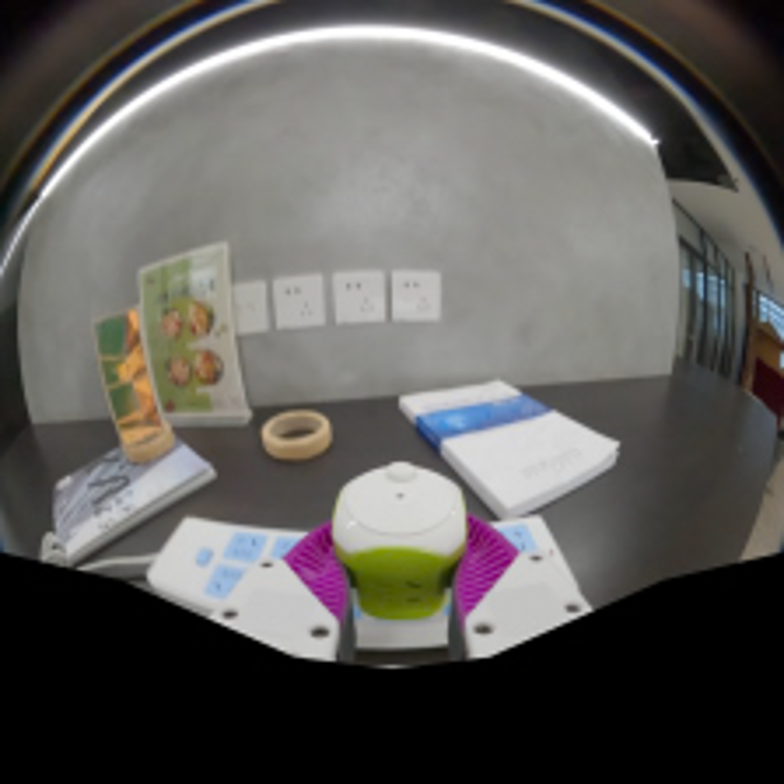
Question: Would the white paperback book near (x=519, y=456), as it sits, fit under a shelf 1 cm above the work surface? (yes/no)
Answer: no

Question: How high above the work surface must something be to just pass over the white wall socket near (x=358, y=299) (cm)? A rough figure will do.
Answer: Its top is 23 cm up.

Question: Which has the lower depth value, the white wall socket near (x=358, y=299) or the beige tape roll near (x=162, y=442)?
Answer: The beige tape roll.

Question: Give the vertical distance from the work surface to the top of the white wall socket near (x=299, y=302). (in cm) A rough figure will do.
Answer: It reaches 22 cm.

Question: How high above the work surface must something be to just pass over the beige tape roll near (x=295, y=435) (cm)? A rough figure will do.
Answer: It reaches 3 cm.

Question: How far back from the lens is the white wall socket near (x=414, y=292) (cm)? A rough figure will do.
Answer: Maybe 52 cm.

